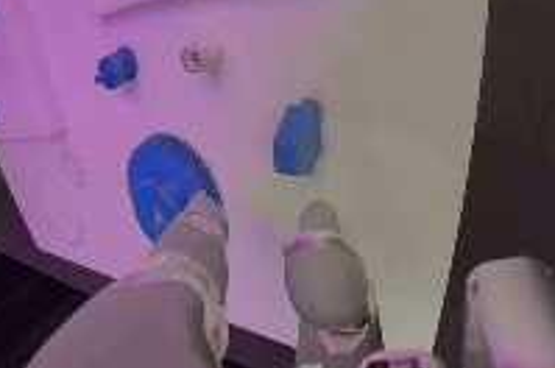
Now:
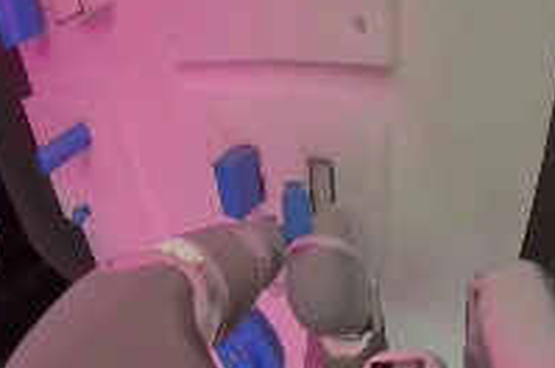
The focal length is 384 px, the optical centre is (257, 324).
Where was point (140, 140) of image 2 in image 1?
out of view
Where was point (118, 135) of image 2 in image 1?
out of view
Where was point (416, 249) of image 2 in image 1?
out of view
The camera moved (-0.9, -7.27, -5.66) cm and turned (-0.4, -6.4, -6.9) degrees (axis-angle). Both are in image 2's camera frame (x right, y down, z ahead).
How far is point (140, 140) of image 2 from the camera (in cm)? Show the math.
Same point in image 1: out of view, so can't triangulate
Estimated depth ~ 22.7 cm
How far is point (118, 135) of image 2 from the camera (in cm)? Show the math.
Same point in image 1: out of view, so can't triangulate
Estimated depth ~ 23.4 cm
